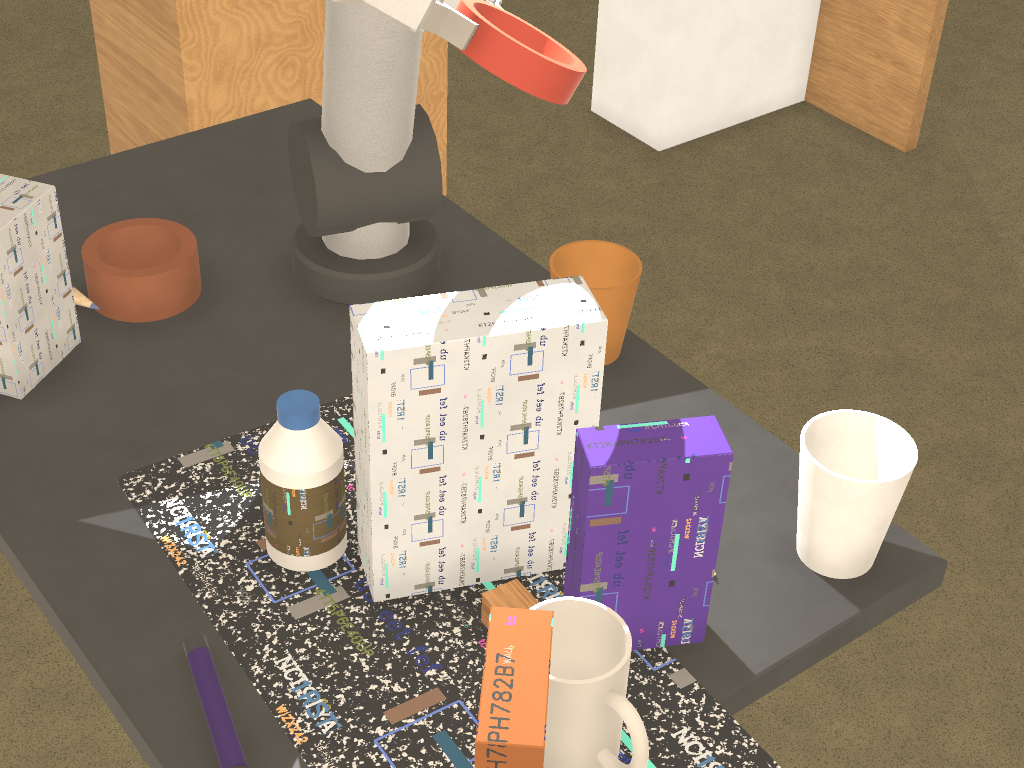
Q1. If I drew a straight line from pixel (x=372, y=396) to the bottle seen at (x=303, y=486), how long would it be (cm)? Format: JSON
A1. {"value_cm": 12.1}

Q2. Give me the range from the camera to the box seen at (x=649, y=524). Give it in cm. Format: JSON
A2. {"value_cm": 98.2}

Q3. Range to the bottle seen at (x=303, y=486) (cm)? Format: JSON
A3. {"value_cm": 105.6}

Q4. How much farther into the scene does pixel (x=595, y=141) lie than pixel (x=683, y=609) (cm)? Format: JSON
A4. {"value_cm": 193.4}

